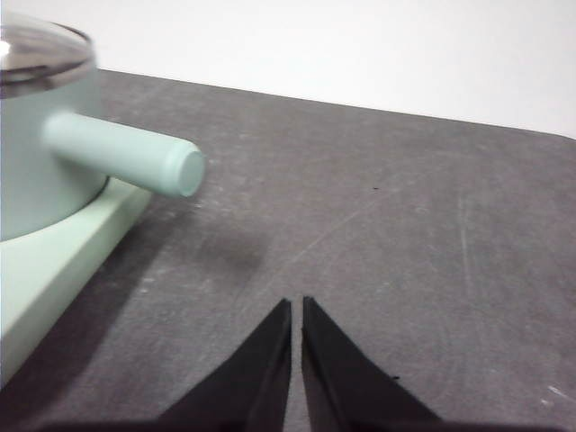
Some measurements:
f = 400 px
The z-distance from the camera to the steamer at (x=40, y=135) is 8.5 in.
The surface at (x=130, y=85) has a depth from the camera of 25.6 in.
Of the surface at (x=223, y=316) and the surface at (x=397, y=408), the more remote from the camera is the surface at (x=223, y=316).
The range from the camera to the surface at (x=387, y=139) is 23.2 in.
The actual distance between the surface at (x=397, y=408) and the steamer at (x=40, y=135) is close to 8.9 in.
